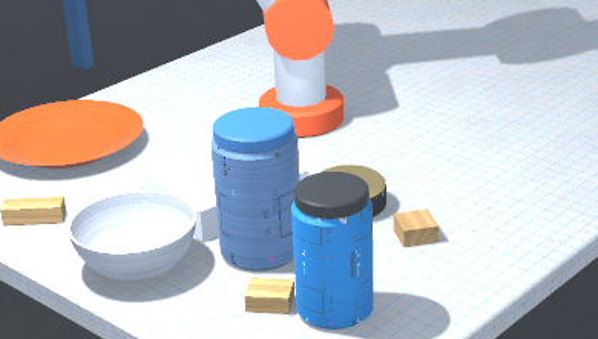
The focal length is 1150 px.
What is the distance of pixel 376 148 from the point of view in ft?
4.750

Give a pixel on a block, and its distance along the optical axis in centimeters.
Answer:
[32, 210], 129.7 centimeters

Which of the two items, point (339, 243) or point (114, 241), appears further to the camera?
point (114, 241)

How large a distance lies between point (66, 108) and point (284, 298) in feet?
1.874

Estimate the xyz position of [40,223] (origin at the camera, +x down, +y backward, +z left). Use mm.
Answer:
(61, -1305, 293)

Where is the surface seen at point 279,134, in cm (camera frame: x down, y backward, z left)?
(-3.5, -113.7, 1.9)

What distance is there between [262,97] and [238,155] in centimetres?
39.0

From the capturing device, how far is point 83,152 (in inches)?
57.58

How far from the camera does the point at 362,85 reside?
5.352 feet

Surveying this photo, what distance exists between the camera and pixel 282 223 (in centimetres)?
117.4

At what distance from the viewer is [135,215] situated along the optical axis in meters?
1.251

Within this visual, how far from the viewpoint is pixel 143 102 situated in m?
1.610

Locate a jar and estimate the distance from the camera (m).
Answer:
(333, 249), 1.048 m

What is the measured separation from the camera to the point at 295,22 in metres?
1.420

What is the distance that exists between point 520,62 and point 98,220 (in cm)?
73.0

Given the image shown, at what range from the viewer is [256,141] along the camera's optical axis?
3.700ft

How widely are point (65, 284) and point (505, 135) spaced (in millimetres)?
597

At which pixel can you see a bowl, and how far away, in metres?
(132,232), 1.249 metres
